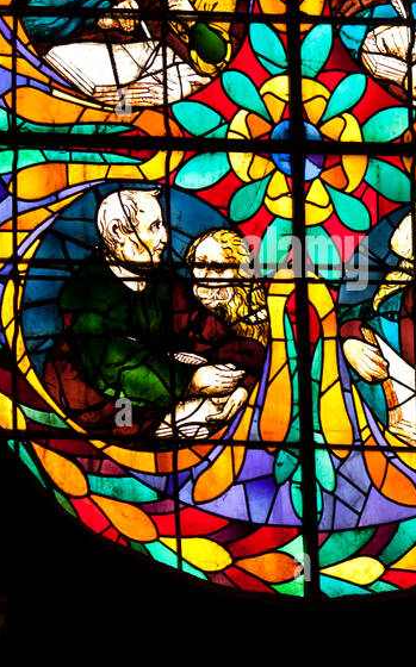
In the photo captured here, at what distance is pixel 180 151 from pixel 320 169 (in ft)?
1.53

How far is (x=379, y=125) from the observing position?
1055 cm

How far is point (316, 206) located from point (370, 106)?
15.7 inches

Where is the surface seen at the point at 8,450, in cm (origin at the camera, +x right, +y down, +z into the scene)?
(-62, 37, 1003)

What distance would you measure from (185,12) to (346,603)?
80.4 inches

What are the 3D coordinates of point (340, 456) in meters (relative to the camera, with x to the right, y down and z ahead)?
(0.43, 0.40, 10.29)

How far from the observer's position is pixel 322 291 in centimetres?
1041

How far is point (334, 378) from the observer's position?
10.4 m

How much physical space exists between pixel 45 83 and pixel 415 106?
1229 millimetres

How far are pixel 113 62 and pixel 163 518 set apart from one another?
1528 millimetres

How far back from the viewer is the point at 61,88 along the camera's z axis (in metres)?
10.4

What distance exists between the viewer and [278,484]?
10251mm

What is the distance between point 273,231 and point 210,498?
911mm

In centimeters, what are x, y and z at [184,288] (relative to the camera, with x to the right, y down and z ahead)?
(-8, -14, 1033)

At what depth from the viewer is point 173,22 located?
10.6 m

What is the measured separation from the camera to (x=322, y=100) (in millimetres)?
10551

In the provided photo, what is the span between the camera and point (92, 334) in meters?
10.3

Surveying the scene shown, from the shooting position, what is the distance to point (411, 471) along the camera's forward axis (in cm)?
1031
